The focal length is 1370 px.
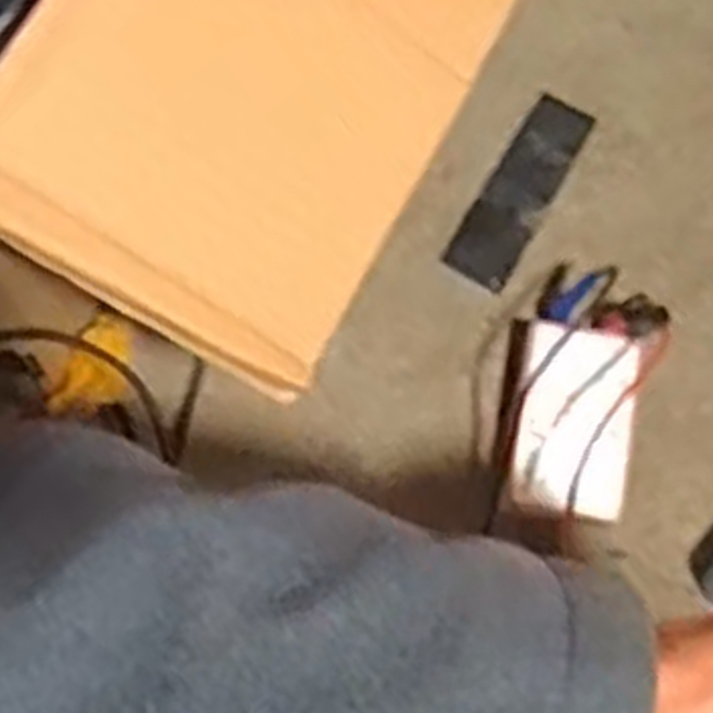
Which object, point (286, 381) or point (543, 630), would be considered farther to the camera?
point (286, 381)

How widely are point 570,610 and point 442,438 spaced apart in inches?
15.00

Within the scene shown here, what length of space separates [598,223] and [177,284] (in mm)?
333

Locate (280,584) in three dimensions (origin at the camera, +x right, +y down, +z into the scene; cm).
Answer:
(-1.7, 5.2, 32.0)

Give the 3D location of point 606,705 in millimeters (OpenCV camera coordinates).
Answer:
(55, 77, 305)

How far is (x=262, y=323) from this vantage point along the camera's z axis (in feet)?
1.497

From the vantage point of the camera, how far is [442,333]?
71.1 centimetres

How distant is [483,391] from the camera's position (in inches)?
27.89

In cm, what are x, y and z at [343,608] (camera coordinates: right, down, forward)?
(-0.3, 5.6, 31.4)

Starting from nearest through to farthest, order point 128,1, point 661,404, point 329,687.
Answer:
point 329,687, point 128,1, point 661,404

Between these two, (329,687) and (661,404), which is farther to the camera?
(661,404)

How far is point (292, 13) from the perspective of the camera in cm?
45.8

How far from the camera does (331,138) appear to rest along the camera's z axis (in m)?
0.467

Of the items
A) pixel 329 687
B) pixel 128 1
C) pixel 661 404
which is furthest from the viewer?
pixel 661 404

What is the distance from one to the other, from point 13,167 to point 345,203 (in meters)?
0.109

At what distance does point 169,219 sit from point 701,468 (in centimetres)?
35.8

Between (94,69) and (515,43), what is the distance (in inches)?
13.82

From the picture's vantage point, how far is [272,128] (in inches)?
18.11

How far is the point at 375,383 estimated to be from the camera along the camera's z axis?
0.699m

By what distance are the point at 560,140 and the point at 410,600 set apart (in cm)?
45.5

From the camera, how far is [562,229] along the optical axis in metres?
0.717

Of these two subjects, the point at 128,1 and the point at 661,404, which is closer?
the point at 128,1

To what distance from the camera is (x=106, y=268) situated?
1.430 feet
